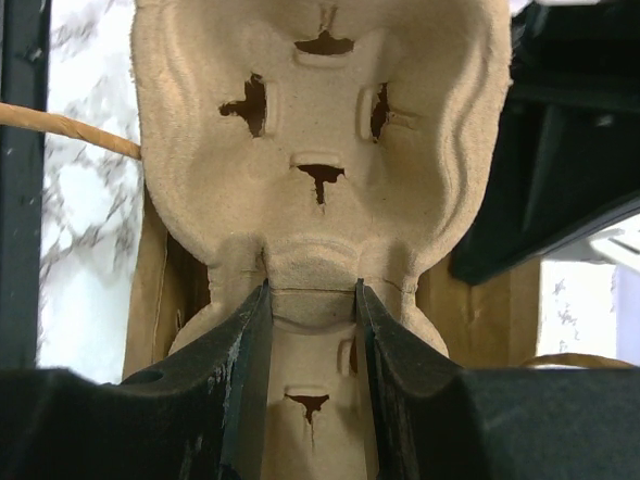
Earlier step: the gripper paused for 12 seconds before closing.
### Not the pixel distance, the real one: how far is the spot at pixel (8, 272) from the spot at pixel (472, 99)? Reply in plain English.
The actual distance between the spot at pixel (8, 272) and the spot at pixel (472, 99) is close to 374 mm.

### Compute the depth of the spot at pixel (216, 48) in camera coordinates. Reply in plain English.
From the lens, the spot at pixel (216, 48) is about 129 mm away.

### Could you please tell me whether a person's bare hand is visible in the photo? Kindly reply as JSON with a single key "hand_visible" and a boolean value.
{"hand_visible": false}

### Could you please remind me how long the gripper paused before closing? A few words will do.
12 seconds

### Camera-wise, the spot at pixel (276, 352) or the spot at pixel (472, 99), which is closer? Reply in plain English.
Checking the spot at pixel (276, 352) against the spot at pixel (472, 99), the one with less depth is the spot at pixel (472, 99).

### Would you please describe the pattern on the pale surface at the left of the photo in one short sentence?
It is white with grey, marble-like veining.

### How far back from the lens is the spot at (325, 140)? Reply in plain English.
The range from the camera to the spot at (325, 140) is 154 mm.

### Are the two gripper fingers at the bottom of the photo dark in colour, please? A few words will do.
Yes, they are dark.

